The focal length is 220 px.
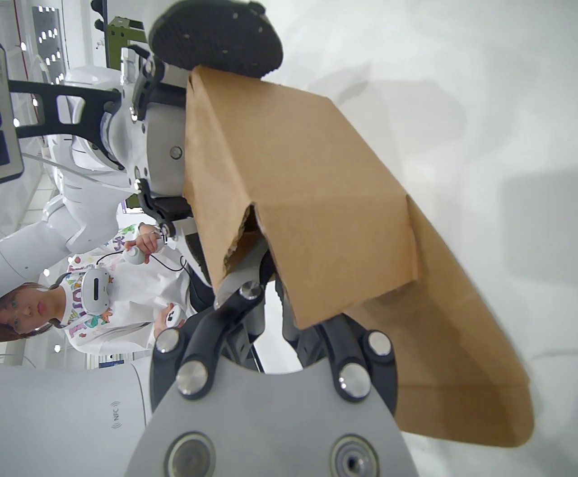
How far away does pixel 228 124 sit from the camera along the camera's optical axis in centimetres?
7.8

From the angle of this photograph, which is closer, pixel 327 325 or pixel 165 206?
pixel 327 325

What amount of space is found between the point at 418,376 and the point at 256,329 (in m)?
0.087

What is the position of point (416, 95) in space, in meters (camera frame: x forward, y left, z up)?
(0.087, -0.053, 0.053)

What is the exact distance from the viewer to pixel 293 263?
0.227ft

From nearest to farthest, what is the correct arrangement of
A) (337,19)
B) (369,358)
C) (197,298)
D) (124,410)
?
(369,358)
(337,19)
(124,410)
(197,298)

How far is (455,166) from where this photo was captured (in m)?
0.079

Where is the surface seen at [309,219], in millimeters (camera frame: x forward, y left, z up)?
(73, -7, 1)

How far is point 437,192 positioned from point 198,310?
875 millimetres

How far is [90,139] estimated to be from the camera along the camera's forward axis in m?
0.155

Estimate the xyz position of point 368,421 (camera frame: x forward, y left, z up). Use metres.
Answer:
(0.049, -0.019, -0.049)

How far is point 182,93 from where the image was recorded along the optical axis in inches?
4.41

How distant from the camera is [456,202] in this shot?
8.0 centimetres

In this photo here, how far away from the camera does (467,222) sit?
7.8 cm

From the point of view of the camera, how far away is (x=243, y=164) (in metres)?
0.071

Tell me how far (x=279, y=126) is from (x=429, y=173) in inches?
2.56

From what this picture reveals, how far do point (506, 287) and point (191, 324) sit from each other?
4.33 inches

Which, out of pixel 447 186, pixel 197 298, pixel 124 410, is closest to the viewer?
pixel 447 186

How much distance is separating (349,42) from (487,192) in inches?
3.98

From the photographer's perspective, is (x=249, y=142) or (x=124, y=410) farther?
(x=124, y=410)

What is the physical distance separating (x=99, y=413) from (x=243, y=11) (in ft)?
1.610

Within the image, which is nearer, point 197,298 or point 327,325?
point 327,325

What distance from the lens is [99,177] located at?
0.811 feet
